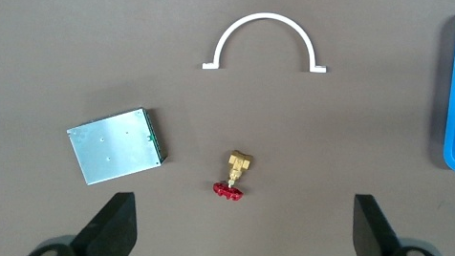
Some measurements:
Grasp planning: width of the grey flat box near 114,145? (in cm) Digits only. 13.6
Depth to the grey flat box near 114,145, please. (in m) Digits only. 0.598
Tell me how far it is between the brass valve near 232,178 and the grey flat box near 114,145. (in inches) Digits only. 7.9
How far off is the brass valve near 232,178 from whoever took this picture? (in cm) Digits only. 61.4
